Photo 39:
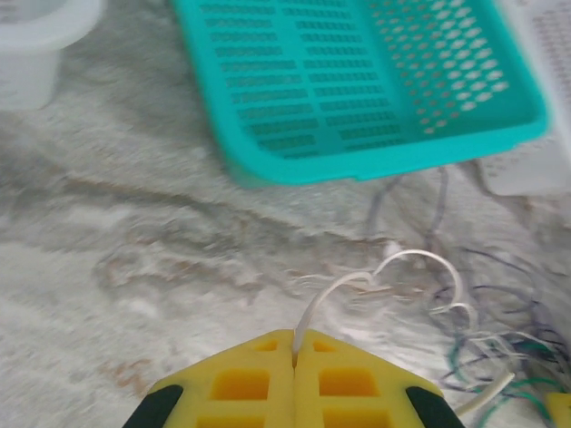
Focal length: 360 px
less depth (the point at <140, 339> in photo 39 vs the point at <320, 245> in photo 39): point at <140, 339> in photo 39
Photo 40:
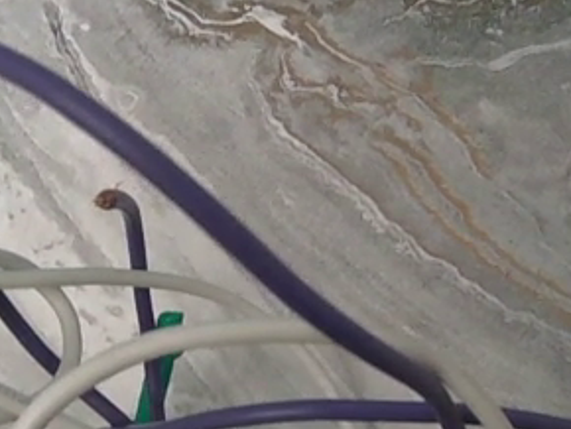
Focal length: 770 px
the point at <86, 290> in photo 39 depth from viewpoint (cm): 21
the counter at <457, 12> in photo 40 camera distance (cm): 13
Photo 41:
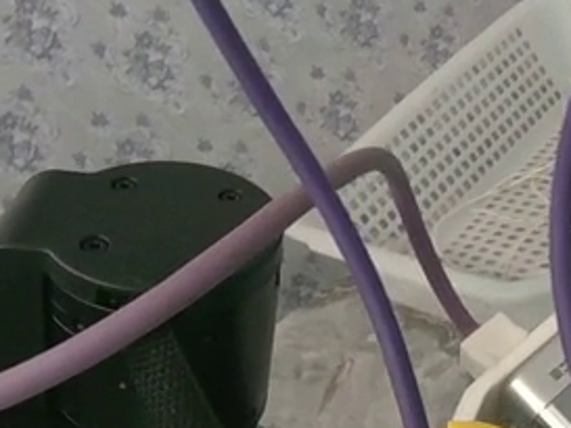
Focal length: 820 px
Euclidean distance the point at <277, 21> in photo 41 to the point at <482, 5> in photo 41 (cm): 21
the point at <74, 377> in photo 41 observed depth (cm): 20
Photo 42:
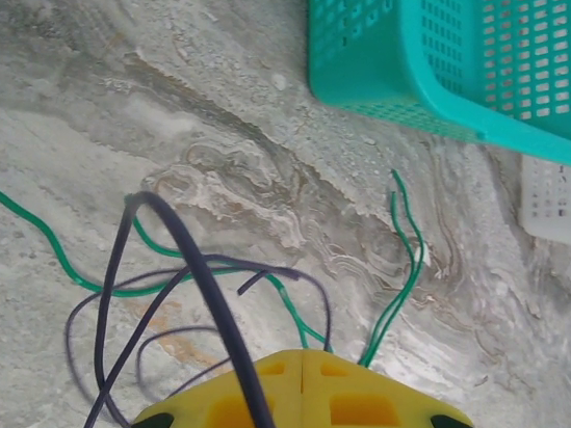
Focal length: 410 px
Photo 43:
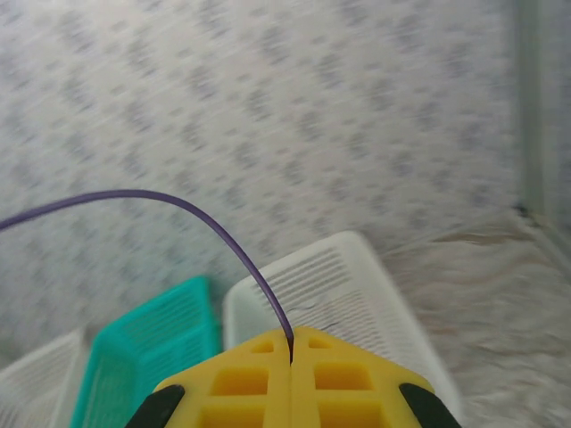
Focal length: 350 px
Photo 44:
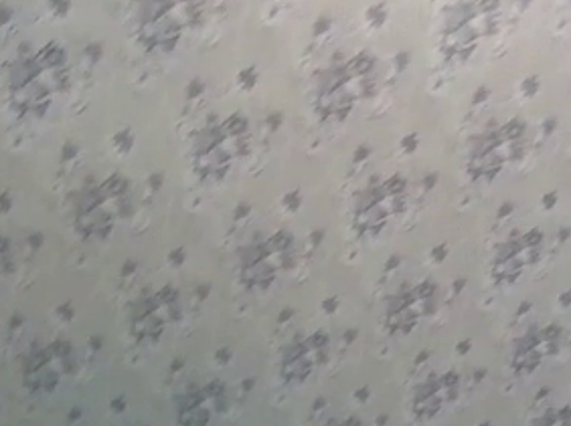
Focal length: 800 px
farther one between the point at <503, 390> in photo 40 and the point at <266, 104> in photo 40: point at <266, 104> in photo 40
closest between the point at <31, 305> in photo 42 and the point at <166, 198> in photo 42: point at <31, 305> in photo 42
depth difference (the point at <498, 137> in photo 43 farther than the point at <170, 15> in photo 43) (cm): 12
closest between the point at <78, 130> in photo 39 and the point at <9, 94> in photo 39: point at <9, 94> in photo 39
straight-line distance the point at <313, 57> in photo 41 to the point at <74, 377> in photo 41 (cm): 55
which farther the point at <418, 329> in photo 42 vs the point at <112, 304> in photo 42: point at <418, 329> in photo 42
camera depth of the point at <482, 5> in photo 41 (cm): 76
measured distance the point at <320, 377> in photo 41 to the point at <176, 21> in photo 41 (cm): 30
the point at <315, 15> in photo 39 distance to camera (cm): 36
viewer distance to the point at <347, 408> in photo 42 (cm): 7
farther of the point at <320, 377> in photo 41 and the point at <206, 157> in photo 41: point at <206, 157> in photo 41
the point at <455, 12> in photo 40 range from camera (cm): 13
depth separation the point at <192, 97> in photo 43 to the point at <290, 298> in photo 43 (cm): 13
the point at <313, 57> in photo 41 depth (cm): 72
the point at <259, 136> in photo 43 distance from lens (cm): 56
